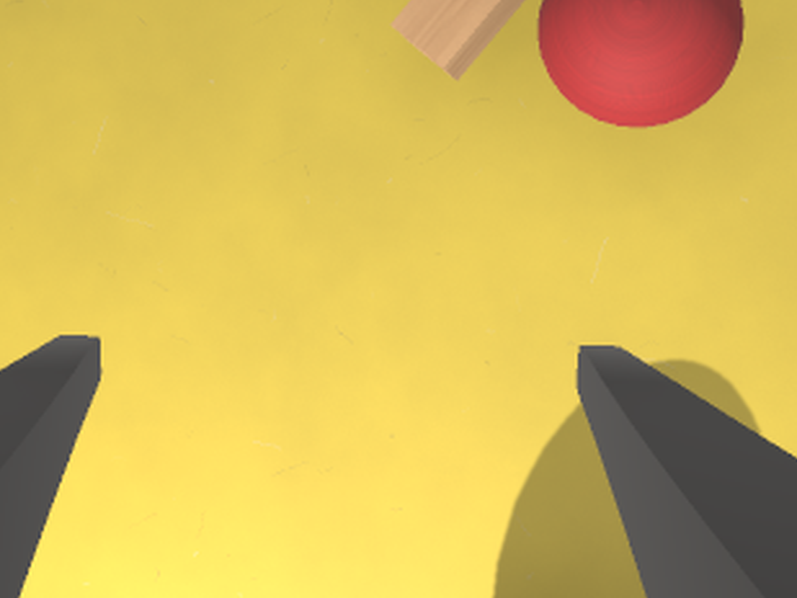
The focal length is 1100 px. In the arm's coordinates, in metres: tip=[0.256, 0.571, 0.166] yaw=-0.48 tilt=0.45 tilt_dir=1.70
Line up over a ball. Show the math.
Ball: pixel (640, 27)
Going straight down, the gripper lands at: (527, 305)
Error right in the picture ≈ 0.041 m
Error up in the picture ≈ 0.088 m
Picture right, in the arm's axes = (cos(yaw), sin(yaw)) = (cos(-0.48), sin(-0.48)) = (0.887, -0.462)
Picture up, in the arm's axes = (-sin(yaw), cos(yaw)) = (0.462, 0.887)
Move = error right × picture right + error up × picture up = 0.041 × (0.887, -0.462) + 0.088 × (0.462, 0.887) = (0.077, 0.059) m
Goal = tip + move = (0.256, 0.571) + (0.077, 0.059) = (0.333, 0.630) m
Length of the move = √(0.077² + 0.059²) = 0.097 m
Already lined up (within 0.02 m)? 0.097 ≥ 0.02, so no
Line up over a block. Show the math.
Block: pixel (468, 1)
Going straight down, the gripper lands at: (527, 305)
Error right in the picture ≈ -0.018 m
Error up in the picture ≈ 0.108 m
Picture right, in the arm's axes = (cos(yaw), sin(yaw)) = (cos(-0.48), sin(-0.48)) = (0.887, -0.462)
Picture up, in the arm's axes = (-sin(yaw), cos(yaw)) = (0.462, 0.887)
Move = error right × picture right + error up × picture up = -0.018 × (0.887, -0.462) + 0.108 × (0.462, 0.887) = (0.034, 0.104) m
Goal = tip + move = (0.256, 0.571) + (0.034, 0.104) = (0.290, 0.675) m
Length of the move = √(0.034² + 0.104²) = 0.109 m
Already lined up (within 0.02 m)? 0.109 ≥ 0.02, so no
